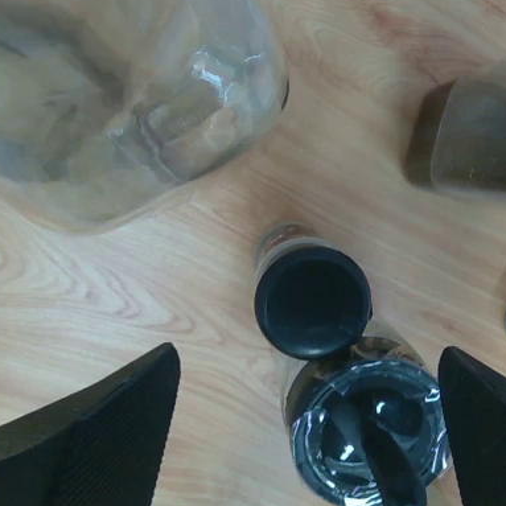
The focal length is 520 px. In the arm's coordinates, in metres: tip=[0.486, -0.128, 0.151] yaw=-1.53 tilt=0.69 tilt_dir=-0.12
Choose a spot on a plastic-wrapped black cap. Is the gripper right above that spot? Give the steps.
Plastic-wrapped black cap: pixel (312, 293)
Spot straight below the gripper: (296, 333)
Offset right in the image ≈ 0.006 m
Offset up in the image ≈ 0.014 m
Image right, in the arm's axes = (cos(yaw), sin(yaw)) = (cos(-1.53), sin(-1.53)) = (0.041, -0.999)
Image up, in the arm's axes = (-sin(yaw), cos(yaw)) = (0.999, 0.041)
Move = offset right × image right + offset up × image up = 0.006 × (0.041, -0.999) + 0.014 × (0.999, 0.041) = (0.014, -0.005) m
Target = tip + move = (0.486, -0.128) + (0.014, -0.005) = (0.500, -0.133) m
Length of the move = √(0.014² + (-0.005)²) = 0.015 m
Lined up (within 0.02 m)? 0.015 < 0.02, so yes
